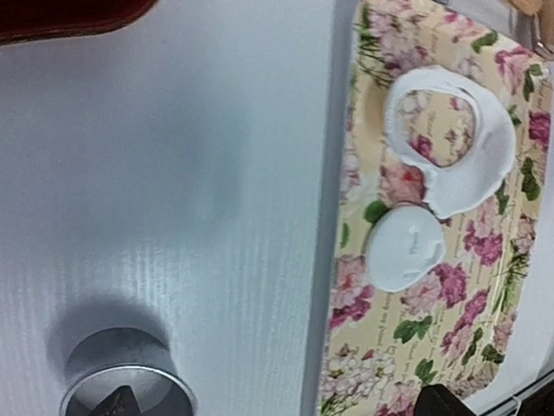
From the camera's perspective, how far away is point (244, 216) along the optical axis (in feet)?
0.598

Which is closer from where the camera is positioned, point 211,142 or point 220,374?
point 211,142

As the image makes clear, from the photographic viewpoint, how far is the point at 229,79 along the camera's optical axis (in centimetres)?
16.6

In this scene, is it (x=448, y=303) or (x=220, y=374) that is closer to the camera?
(x=220, y=374)

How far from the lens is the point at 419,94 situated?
0.688 ft

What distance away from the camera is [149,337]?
170 millimetres

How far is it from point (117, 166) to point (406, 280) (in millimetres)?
175

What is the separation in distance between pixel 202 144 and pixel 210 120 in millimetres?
11

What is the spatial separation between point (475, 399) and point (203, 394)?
297mm

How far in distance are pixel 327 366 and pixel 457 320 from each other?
0.119 metres

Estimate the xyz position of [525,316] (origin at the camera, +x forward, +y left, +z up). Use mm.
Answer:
(342, -261, -114)

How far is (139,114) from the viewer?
0.501ft

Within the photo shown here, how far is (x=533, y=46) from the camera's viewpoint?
240mm

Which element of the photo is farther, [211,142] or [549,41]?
[549,41]

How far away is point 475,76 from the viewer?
230mm

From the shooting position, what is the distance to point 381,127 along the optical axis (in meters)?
0.202

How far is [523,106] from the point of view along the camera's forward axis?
0.263 meters

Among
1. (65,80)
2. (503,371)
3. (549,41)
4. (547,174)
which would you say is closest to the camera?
(65,80)

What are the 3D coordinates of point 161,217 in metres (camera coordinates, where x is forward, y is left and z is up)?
(0.166, 0.050, -0.004)

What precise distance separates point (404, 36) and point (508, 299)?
24.7 centimetres

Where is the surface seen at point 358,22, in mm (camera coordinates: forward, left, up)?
(169, -39, 88)

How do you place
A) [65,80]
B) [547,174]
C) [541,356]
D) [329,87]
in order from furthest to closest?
[541,356], [547,174], [329,87], [65,80]

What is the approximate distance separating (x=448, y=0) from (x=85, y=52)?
0.674 ft
